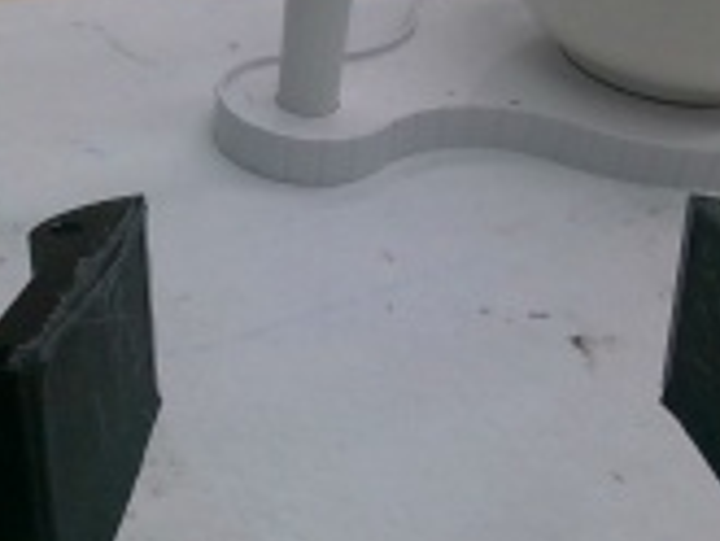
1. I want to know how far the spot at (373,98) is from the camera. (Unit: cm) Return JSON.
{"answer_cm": 31.1}
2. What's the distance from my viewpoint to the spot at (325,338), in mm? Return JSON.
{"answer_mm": 240}
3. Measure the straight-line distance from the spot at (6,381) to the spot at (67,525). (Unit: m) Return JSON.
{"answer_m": 0.015}
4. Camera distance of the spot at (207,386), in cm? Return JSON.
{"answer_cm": 22.2}
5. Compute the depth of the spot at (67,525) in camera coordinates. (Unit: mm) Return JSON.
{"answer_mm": 79}
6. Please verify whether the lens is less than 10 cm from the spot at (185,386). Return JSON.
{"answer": false}
